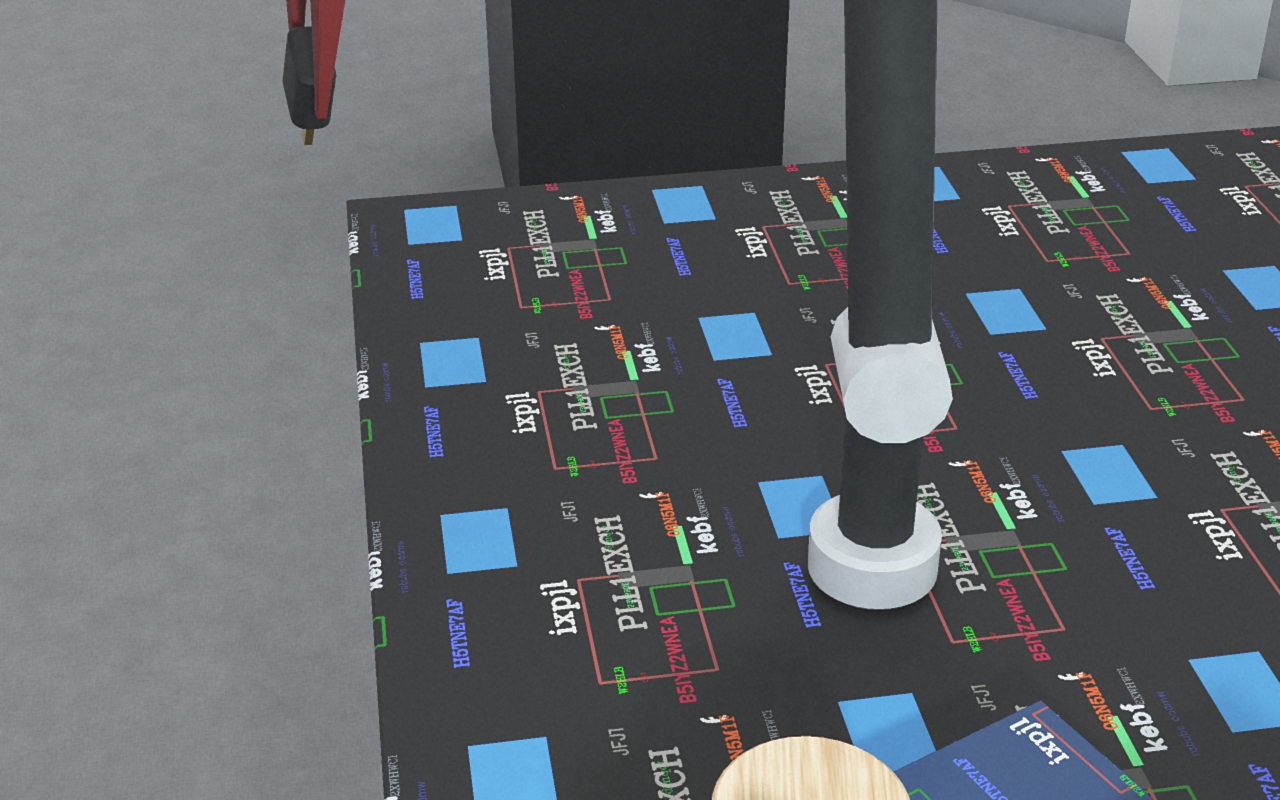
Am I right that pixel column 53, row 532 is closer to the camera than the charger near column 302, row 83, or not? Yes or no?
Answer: No.
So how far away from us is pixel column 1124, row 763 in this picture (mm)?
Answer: Roughly 930 mm.
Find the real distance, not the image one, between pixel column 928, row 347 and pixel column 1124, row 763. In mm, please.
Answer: Roughly 237 mm.
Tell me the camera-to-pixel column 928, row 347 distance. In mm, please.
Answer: Roughly 950 mm.
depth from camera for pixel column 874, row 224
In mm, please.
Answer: Roughly 906 mm.
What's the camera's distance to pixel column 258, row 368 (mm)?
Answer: Roughly 2917 mm.
